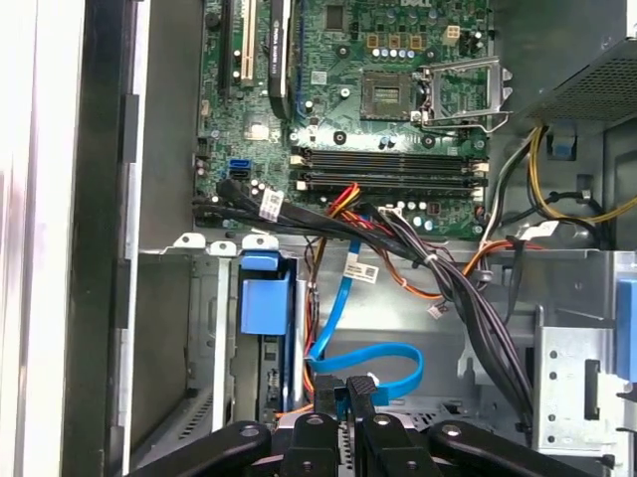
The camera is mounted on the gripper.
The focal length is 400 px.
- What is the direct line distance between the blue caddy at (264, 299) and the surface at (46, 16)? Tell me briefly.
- I'd say 36 cm.
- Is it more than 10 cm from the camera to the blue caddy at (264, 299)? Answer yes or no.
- yes
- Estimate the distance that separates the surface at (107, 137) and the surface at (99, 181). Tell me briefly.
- Estimated: 2 cm.
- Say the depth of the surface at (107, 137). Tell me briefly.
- It's about 17 cm away.
